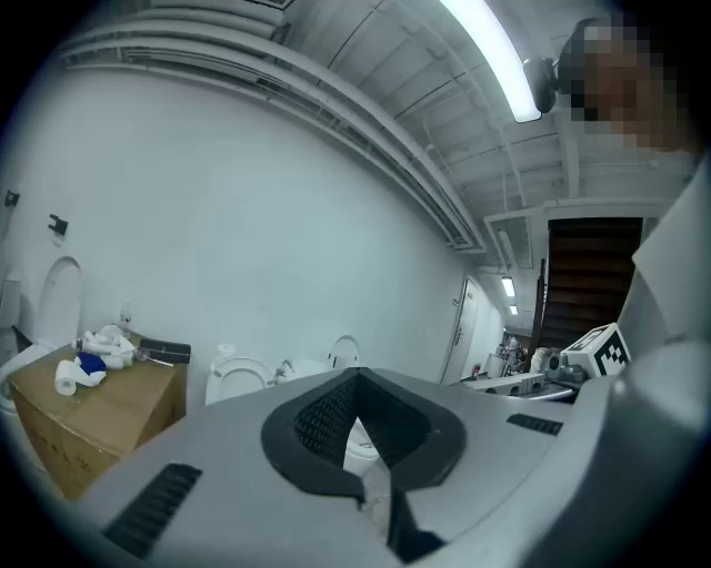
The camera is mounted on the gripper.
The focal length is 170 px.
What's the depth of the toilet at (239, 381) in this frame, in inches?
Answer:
about 27.0 inches
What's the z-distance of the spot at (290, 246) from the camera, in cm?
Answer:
about 110.2 centimeters
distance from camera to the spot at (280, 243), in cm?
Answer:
about 106.2 centimeters
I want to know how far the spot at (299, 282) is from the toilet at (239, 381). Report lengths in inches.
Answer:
about 28.0 inches
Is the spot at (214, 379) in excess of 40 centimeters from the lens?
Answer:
yep
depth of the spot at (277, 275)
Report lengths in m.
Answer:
about 1.061 meters
